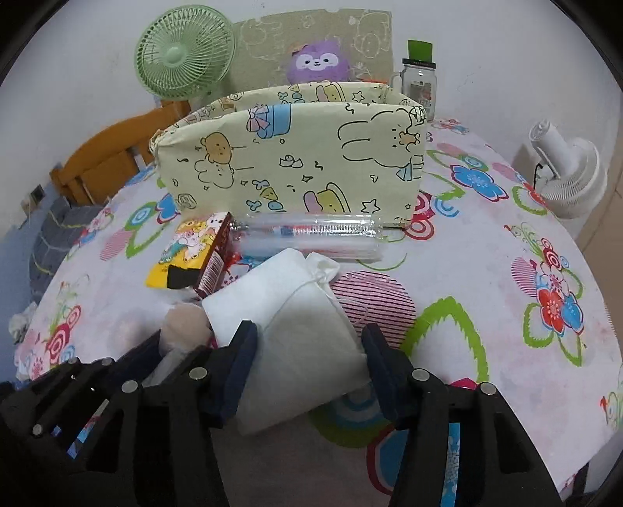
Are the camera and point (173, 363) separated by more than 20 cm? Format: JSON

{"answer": false}

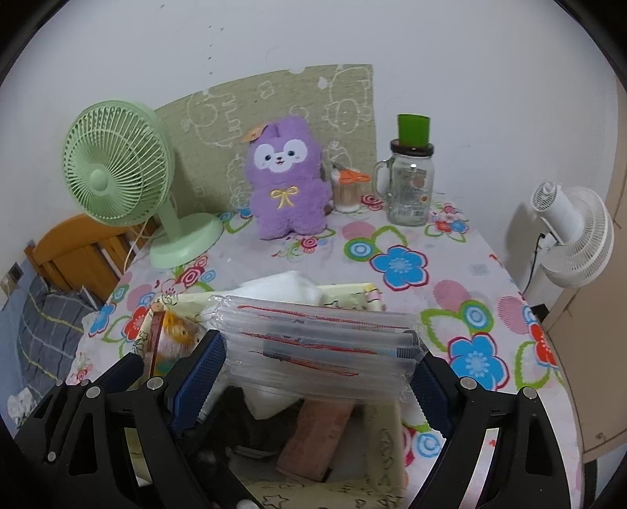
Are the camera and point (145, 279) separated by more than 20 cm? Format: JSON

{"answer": true}

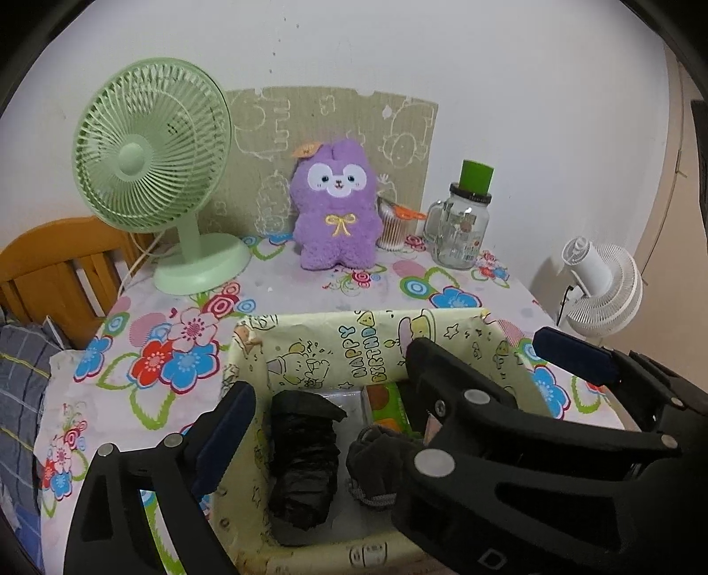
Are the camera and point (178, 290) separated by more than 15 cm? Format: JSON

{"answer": true}

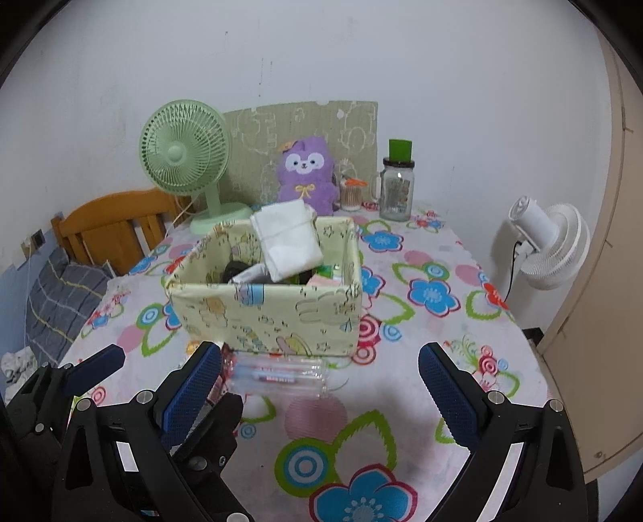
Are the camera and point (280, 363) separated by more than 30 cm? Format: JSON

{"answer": false}

